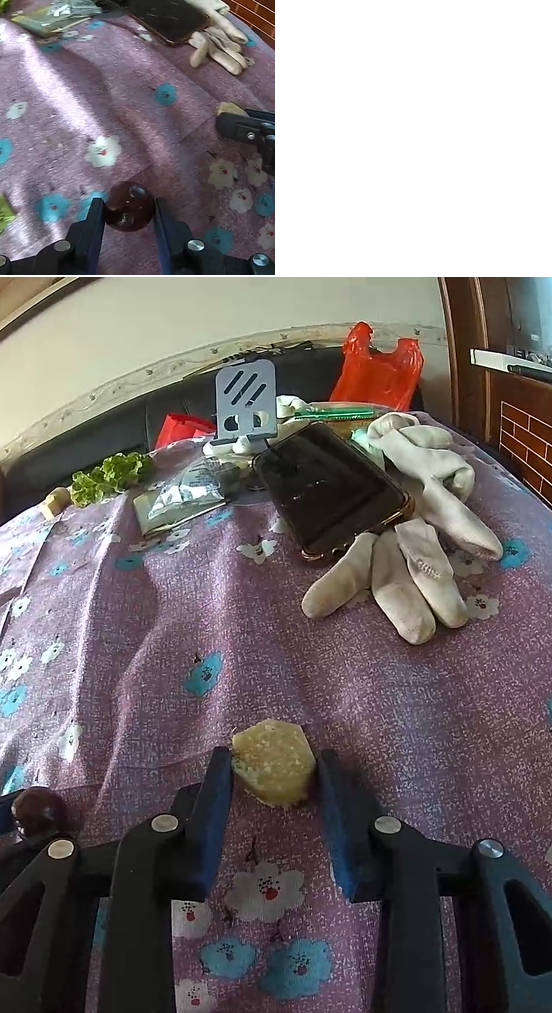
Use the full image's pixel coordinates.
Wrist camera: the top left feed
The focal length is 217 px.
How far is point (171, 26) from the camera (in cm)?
23.7
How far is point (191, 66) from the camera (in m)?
0.21
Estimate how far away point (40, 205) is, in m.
0.13
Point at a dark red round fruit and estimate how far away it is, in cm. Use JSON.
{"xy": [129, 207], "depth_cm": 10.7}
